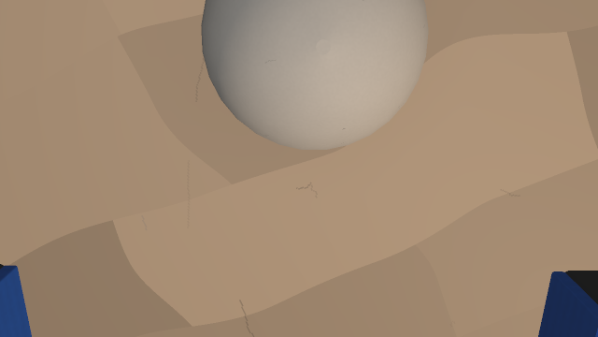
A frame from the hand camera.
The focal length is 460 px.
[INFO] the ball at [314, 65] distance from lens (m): 0.11
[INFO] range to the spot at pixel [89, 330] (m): 0.21
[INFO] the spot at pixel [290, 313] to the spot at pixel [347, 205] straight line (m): 0.06
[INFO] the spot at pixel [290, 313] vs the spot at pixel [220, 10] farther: spot at pixel [290, 313]
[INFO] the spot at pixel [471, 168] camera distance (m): 0.19
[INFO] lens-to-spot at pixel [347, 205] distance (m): 0.19
